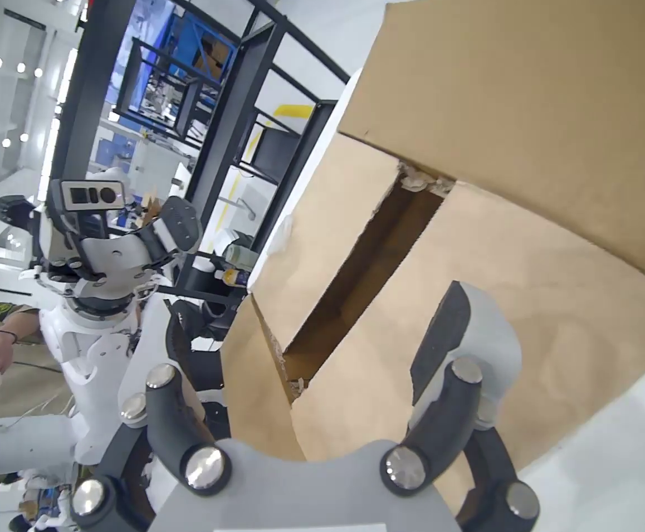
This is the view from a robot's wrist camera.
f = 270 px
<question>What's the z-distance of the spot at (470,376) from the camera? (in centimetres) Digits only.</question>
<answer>7</answer>
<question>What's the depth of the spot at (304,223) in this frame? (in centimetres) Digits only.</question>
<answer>31</answer>
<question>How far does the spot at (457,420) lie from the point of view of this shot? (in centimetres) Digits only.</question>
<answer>6</answer>
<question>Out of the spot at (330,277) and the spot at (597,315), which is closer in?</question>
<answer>spot at (597,315)</answer>
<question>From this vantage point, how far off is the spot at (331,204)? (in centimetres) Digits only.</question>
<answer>28</answer>
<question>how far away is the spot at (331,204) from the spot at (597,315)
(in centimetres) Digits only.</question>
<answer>22</answer>
